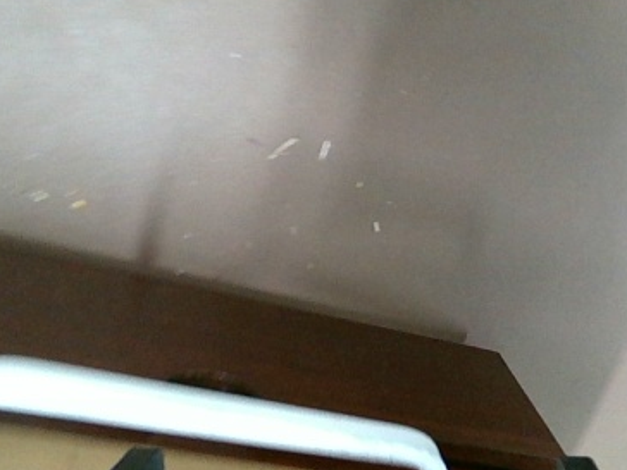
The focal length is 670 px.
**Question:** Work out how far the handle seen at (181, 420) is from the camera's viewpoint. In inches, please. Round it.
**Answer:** 8

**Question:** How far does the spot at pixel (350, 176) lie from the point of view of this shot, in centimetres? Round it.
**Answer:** 35

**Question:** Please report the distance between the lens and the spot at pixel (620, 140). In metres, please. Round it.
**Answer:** 0.36

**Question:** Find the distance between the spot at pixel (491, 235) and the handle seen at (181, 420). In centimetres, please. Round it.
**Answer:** 22

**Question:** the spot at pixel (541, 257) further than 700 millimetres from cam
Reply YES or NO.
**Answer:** NO

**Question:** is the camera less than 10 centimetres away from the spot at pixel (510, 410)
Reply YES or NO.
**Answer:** NO

